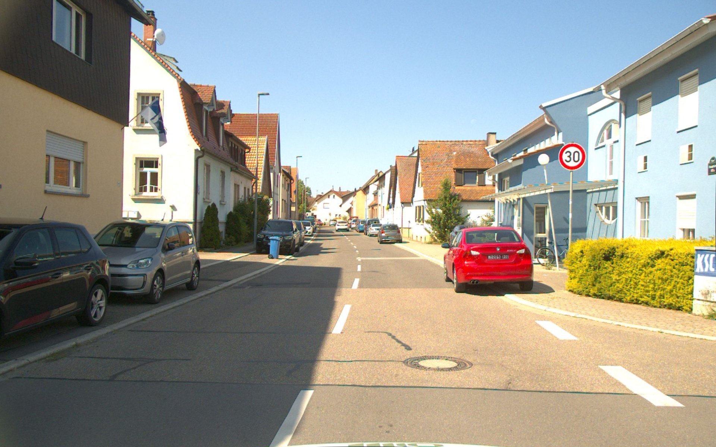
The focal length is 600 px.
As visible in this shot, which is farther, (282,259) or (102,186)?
(282,259)

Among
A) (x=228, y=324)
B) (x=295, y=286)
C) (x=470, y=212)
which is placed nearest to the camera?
(x=228, y=324)

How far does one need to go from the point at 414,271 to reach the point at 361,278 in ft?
11.9

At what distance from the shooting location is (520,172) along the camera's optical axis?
23.9m

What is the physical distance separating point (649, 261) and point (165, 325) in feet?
28.0

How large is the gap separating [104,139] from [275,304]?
843 cm

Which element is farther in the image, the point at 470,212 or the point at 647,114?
the point at 470,212

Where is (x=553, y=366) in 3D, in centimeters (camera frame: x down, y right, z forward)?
(155, 211, 670)

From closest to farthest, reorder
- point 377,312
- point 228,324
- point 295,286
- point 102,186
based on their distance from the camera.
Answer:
point 228,324 < point 377,312 < point 295,286 < point 102,186

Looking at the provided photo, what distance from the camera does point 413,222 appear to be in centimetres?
5163

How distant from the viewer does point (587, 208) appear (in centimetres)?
2319

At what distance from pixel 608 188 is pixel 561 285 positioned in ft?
22.1

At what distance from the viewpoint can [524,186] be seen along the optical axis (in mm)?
23337

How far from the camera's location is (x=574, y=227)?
2321 cm

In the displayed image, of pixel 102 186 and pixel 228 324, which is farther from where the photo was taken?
pixel 102 186

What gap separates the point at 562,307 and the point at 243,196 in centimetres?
3285

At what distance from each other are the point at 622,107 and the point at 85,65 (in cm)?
1539

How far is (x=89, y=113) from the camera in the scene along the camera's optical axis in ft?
51.9

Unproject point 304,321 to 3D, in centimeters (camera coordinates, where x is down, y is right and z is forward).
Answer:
(154, -95, 958)

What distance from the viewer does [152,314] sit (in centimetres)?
1008

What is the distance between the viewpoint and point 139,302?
11081 millimetres

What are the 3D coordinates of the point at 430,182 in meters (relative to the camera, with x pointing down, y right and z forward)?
(-2.75, 5.15, 46.39)

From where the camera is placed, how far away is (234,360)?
6928mm
